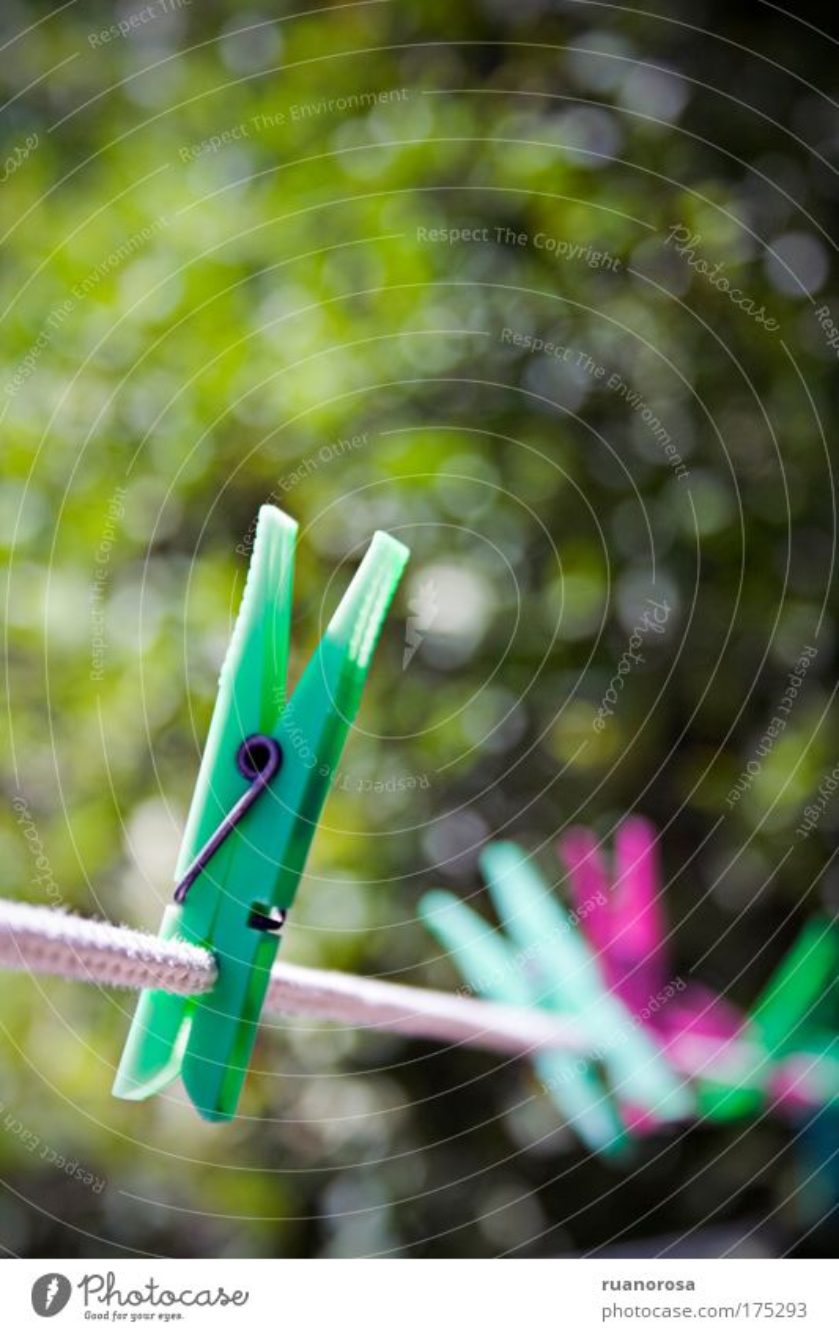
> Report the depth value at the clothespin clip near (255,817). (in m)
0.251 m
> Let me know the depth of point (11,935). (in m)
0.226 m
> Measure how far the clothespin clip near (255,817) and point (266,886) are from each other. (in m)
0.009 m
